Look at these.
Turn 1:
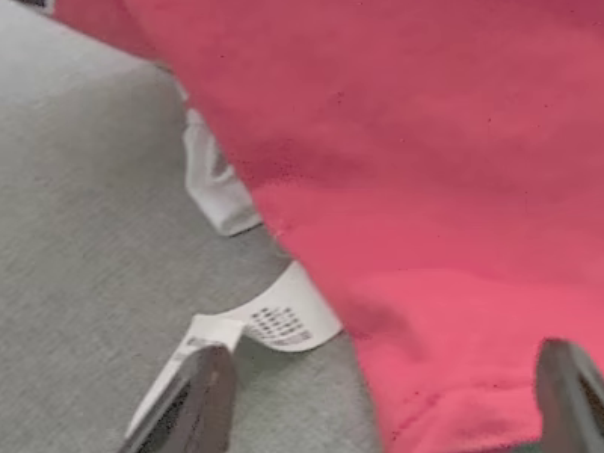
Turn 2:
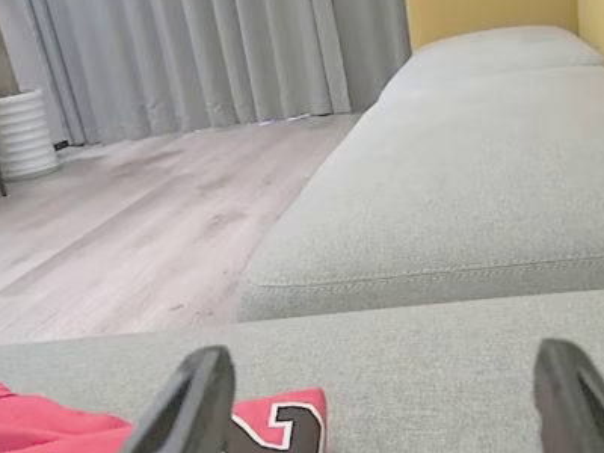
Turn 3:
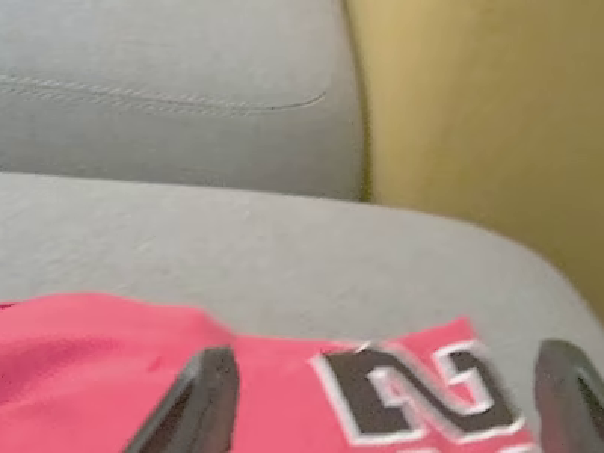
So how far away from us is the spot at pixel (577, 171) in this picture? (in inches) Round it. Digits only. 19
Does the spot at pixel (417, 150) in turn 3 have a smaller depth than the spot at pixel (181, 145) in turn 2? Yes
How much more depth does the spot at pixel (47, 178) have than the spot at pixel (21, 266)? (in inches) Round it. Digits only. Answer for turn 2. 50
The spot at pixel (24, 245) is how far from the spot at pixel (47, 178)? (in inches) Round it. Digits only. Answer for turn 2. 43
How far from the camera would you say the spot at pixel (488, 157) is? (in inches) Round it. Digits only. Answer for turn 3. 19
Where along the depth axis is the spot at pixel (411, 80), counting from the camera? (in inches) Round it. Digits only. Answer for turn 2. 72
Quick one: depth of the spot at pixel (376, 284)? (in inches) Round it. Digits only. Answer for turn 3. 14
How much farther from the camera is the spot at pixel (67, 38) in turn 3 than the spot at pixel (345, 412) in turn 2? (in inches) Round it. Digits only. 7
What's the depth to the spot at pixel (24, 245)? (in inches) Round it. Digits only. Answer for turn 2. 93
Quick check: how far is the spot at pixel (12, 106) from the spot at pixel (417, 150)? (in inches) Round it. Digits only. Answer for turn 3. 10
